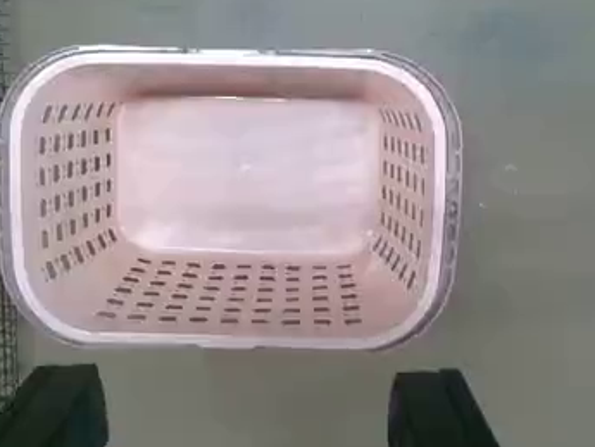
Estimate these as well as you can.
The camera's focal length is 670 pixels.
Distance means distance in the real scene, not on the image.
- the point at (142, 240) to the point at (450, 268) straight line: 294mm.
- the point at (450, 163) depth value: 426mm.
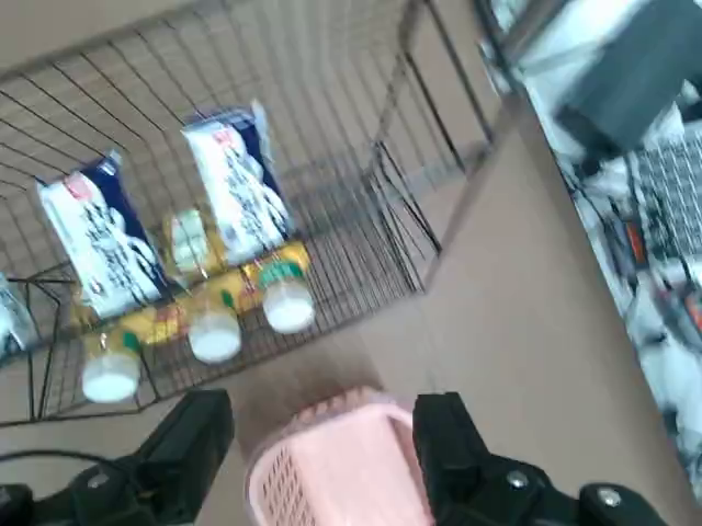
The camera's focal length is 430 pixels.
- the point at (165, 464) to the point at (646, 48) straight line: 774mm.
- the point at (2, 166) depth value: 593mm.
